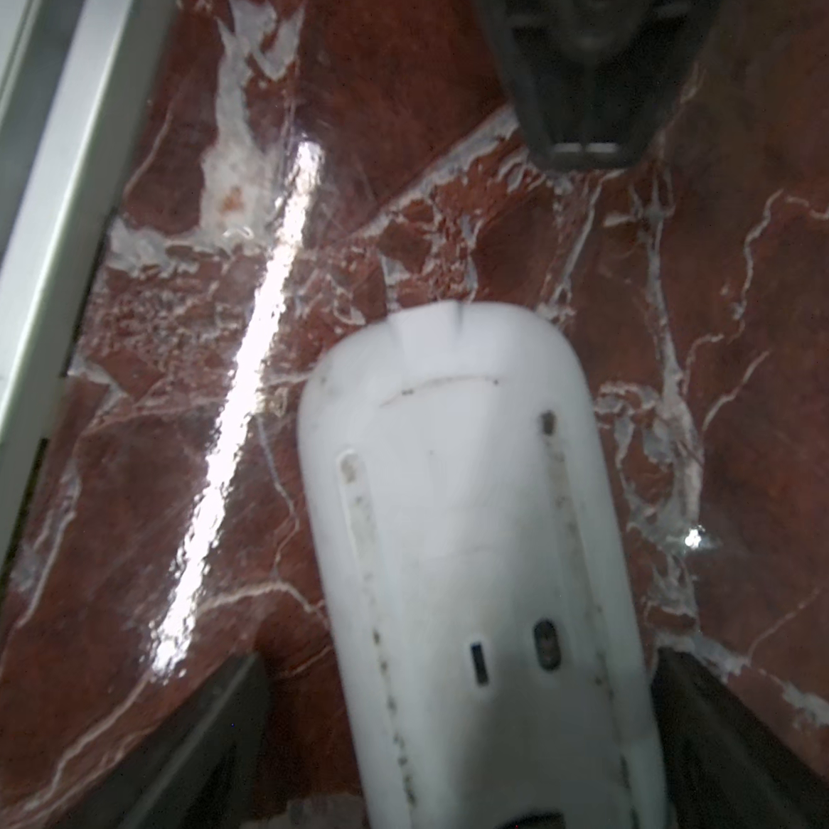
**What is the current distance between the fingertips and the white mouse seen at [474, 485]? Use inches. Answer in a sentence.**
The white mouse seen at [474, 485] is located 1.7 inches from the end effector's fingertips.

